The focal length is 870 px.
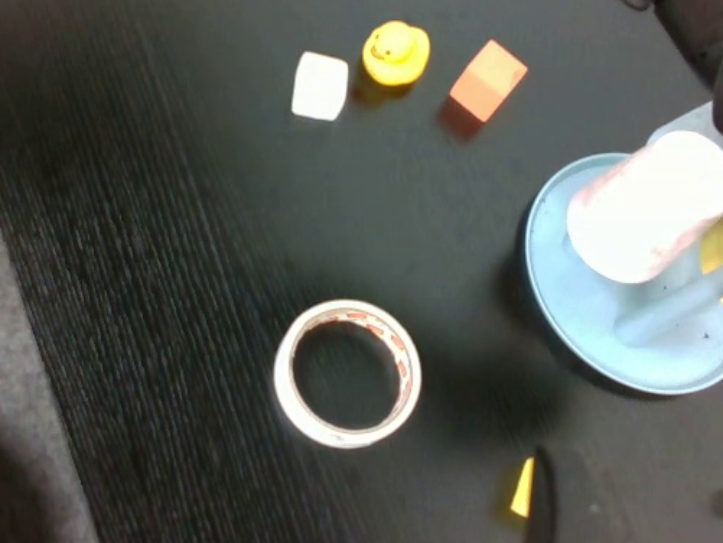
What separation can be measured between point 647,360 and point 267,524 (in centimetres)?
29.8

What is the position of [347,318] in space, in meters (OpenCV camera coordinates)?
(-0.009, 0.031, 0.573)

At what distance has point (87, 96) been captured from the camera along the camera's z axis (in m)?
0.579

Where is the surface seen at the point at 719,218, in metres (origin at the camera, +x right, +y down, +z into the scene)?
(0.217, -0.032, 0.542)

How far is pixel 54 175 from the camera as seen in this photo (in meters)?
0.552

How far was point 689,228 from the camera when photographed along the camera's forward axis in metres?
0.538

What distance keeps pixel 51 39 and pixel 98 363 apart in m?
0.229

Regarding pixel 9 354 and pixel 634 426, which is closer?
pixel 634 426

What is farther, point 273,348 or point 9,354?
point 9,354

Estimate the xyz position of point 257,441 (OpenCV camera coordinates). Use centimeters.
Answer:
(-6.3, 10.4, 53.2)

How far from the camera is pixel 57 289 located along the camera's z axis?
527mm

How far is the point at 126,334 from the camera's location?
1.738 feet

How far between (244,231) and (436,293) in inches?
5.51

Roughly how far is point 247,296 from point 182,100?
0.149 metres

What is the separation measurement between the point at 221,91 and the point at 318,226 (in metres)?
0.119

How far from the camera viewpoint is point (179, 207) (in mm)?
571

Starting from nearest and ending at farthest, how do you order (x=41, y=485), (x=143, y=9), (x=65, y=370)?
(x=65, y=370), (x=143, y=9), (x=41, y=485)

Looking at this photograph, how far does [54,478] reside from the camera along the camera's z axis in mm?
1266

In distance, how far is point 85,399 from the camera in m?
0.510

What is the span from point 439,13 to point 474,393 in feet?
1.014

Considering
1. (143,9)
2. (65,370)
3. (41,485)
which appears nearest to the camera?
(65,370)

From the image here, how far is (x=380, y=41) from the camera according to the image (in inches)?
24.84

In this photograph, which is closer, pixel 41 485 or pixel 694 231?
pixel 694 231
